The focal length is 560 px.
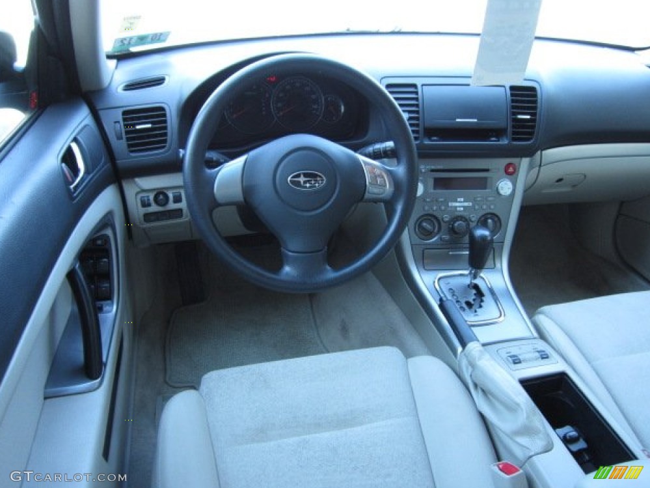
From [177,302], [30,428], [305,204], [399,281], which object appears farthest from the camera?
[177,302]

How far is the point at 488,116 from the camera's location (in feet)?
5.35

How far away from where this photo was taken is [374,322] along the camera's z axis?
6.48 ft

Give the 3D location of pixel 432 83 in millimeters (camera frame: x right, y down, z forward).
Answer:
(314, -470, 1627)

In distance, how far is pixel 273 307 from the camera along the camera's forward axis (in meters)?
2.17

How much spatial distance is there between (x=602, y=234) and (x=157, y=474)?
2138 mm

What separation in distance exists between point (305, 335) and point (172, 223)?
0.67 metres

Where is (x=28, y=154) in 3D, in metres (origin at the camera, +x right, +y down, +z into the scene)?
(-0.60, -0.18, 1.14)

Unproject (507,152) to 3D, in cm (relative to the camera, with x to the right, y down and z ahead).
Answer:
(55, -28, 168)

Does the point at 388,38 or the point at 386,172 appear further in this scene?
the point at 388,38

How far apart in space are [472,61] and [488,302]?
74 cm

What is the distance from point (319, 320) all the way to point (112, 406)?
0.92 metres

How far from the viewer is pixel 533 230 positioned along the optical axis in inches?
102

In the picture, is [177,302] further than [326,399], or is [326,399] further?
[177,302]

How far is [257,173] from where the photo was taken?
1.21 metres

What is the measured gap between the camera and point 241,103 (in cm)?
148

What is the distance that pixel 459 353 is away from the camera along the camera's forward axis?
145 centimetres

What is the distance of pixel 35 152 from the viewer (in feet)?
3.79

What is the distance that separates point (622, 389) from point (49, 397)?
1260 millimetres

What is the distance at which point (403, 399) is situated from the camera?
1227mm

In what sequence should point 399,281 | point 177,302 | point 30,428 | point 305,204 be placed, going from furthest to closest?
point 177,302
point 399,281
point 305,204
point 30,428

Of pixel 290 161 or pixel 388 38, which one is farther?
pixel 388 38

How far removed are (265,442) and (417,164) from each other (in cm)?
68
